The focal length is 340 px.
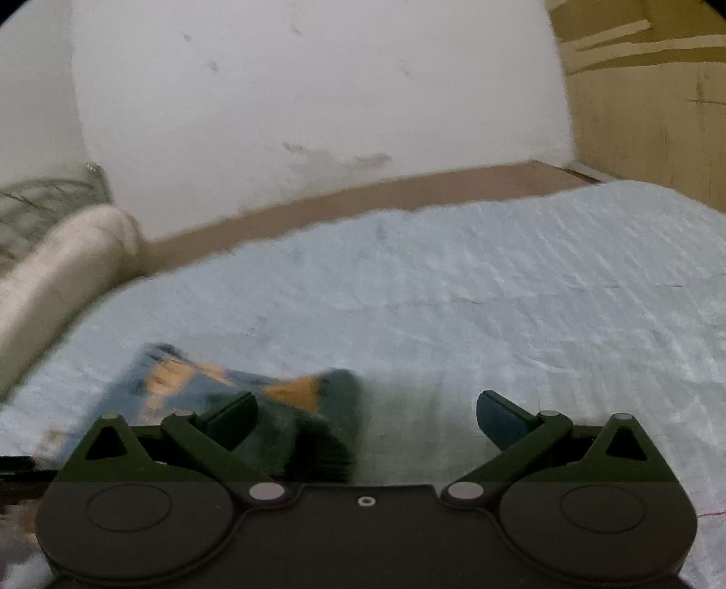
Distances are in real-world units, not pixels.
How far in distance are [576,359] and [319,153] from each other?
1.29 metres

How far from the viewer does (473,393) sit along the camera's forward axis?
179mm

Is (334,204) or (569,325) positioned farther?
(334,204)

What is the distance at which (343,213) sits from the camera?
0.91m

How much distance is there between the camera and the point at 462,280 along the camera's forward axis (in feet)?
0.96

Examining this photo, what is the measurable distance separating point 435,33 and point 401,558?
140.2 cm

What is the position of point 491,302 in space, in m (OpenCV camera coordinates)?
(0.098, -0.008, 0.257)

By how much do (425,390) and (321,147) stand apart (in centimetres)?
126.7

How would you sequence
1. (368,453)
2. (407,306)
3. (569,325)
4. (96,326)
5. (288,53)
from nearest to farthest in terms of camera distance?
1. (368,453)
2. (569,325)
3. (407,306)
4. (96,326)
5. (288,53)

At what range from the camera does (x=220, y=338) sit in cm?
31.9

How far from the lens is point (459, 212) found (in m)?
0.44

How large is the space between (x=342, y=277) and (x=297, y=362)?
0.423 feet

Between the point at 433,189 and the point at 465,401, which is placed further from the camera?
the point at 433,189

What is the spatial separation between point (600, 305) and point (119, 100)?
204.5 centimetres

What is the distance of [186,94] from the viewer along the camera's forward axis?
1.13 meters

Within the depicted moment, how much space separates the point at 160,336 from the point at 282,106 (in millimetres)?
1163

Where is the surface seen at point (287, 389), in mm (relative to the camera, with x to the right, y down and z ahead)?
(-47, 45, 193)

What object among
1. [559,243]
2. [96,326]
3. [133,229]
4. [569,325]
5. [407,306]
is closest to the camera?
[569,325]

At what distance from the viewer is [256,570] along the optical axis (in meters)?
0.04

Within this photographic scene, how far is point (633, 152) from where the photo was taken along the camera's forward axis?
642 millimetres

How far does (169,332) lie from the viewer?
36.7cm

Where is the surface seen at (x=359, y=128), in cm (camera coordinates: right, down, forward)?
(-3.1, -70.6, 116.9)
